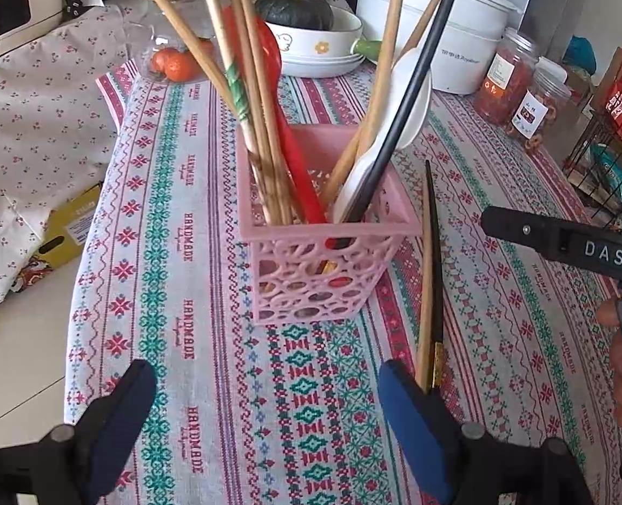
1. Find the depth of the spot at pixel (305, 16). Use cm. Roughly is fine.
Approximately 32 cm
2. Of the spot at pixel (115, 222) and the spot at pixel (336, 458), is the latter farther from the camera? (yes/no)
No
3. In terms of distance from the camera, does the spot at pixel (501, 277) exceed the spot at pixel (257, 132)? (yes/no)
Yes
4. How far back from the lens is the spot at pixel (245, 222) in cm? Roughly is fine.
Approximately 12 cm
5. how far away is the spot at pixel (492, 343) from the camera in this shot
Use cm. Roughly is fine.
Approximately 22 cm
